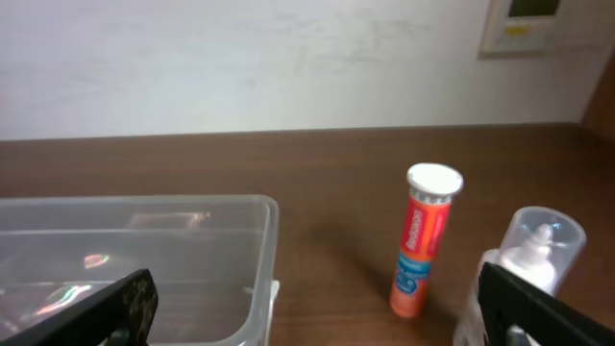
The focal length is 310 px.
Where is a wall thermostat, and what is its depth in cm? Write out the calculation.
Pixel: (524, 20)
Edge pixels: (487, 26), (559, 26)
Apparent span = 559 - 487 = 72 px
True span ~ 12.6 cm
Depth = focal length * true span / apparent span = 310 * 12.6 / 72 = 54.2 cm
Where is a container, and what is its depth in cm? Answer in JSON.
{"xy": [78, 241], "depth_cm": 27.3}
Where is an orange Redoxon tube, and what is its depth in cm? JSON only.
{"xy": [436, 182], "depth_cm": 20.1}
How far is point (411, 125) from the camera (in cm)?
62.7
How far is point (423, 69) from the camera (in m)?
0.570
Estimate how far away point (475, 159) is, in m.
0.507
